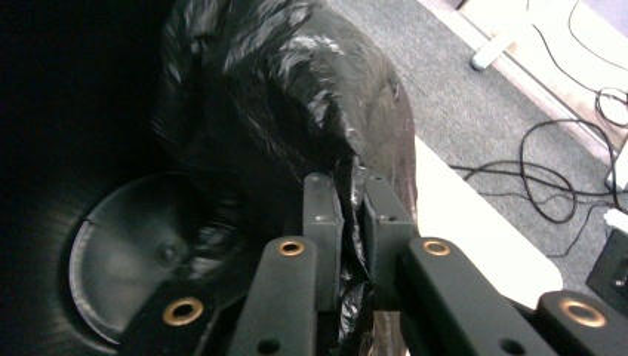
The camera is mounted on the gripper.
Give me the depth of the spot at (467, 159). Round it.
127 centimeters.

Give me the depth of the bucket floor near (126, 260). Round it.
35 centimeters.

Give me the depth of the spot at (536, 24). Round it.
166 centimeters.

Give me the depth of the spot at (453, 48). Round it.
147 centimeters.

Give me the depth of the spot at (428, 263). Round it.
6 centimeters.

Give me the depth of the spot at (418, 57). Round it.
141 centimeters.

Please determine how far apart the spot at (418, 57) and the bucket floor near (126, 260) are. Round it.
139 centimeters.

